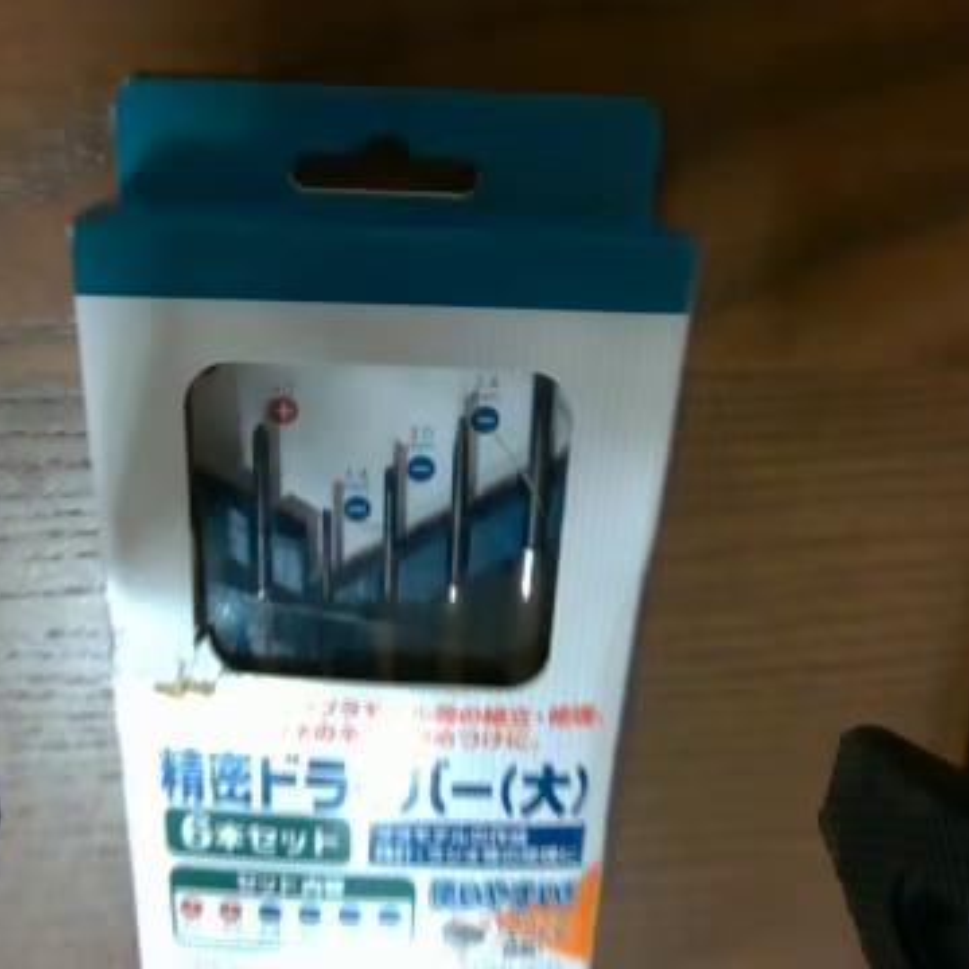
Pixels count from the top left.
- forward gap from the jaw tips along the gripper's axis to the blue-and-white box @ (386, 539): 37 millimeters.
